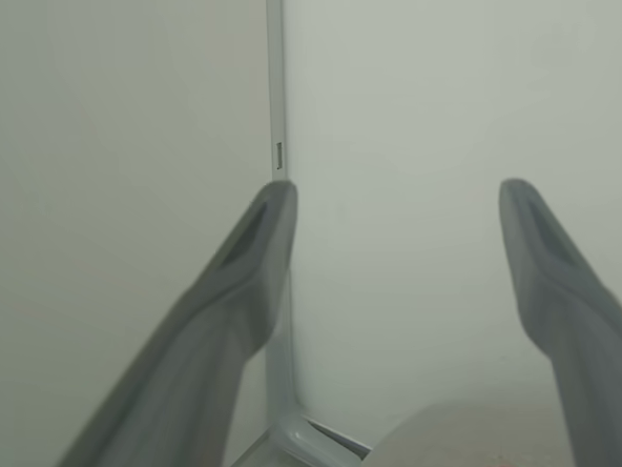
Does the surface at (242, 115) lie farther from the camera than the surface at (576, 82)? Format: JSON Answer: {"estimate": true}
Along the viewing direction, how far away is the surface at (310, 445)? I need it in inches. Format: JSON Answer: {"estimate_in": 35.0}
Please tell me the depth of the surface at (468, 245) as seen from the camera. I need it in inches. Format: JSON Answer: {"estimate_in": 24.5}
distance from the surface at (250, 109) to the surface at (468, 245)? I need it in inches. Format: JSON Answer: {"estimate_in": 13.2}
